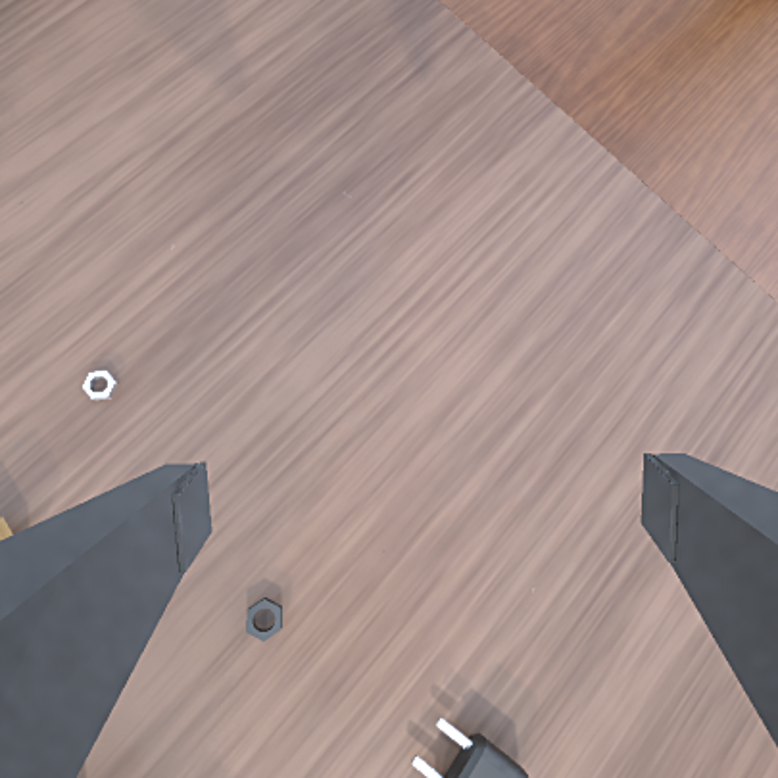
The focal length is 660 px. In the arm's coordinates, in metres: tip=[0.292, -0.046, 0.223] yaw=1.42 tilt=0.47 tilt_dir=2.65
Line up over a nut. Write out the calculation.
Nut: pixel (273, 629)
Going straight down, the gripper lands at: (356, 503)
Error right in the picture ≈ -0.038 m
Error up in the picture ≈ -0.055 m
Picture right, in the arm's axes = (cos(yaw), sin(yaw)) = (cos(1.42), sin(1.42)) = (0.150, 0.989)
Picture up, in the arm's axes = (-sin(yaw), cos(yaw)) = (-0.989, 0.150)
Move = error right × picture right + error up × picture up = -0.038 × (0.150, 0.989) + (-0.055) × (-0.989, 0.150) = (0.049, -0.046) m
Target = tip + move = (0.292, -0.046) + (0.049, -0.046) = (0.341, -0.092) m
Length of the move = √(0.049² + (-0.046)²) = 0.067 m
Lined up before the move (within 0.02 m)? 0.067 ≥ 0.02, so no
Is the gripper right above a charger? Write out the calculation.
Charger: pixel (477, 769)
Going straight down, the gripper lands at: (356, 503)
Error right in the picture ≈ 0.053 m
Error up in the picture ≈ -0.116 m
Picture right, in the arm's axes = (cos(yaw), sin(yaw)) = (cos(1.42), sin(1.42)) = (0.150, 0.989)
Picture up, in the arm's axes = (-sin(yaw), cos(yaw)) = (-0.989, 0.150)
Move = error right × picture right + error up × picture up = 0.053 × (0.150, 0.989) + (-0.116) × (-0.989, 0.150) = (0.123, 0.035) m
Target = tip + move = (0.292, -0.046) + (0.123, 0.035) = (0.415, -0.011) m
Length of the move = √(0.123² + 0.035²) = 0.128 m
Lined up (within 0.02 m)? 0.128 ≥ 0.02, so no
